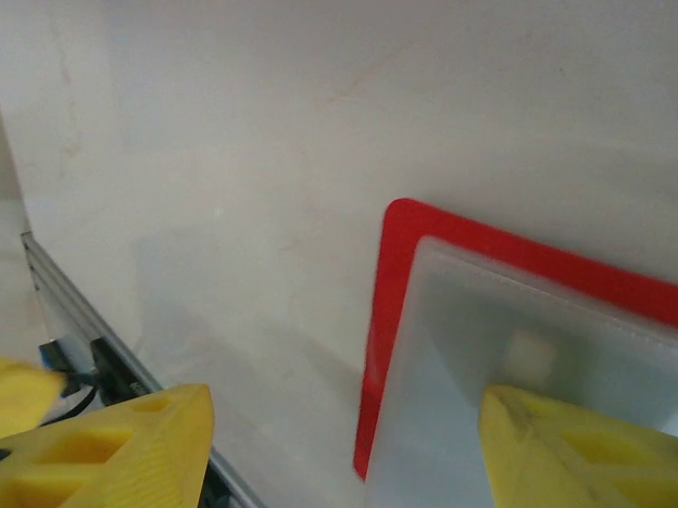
Given the surface at (268, 295) and the surface at (303, 109), the farther one from the lens is the surface at (268, 295).
Of the surface at (125, 121) and the surface at (359, 302), the camera is closer to the surface at (359, 302).
When the surface at (201, 267) and the surface at (351, 475) are compared by distance to the camera, the closer is the surface at (351, 475).
The depth of the surface at (528, 250) is 9 centimetres.
The distance separating the surface at (268, 295) and the surface at (201, 267) is roughly 5 centimetres.
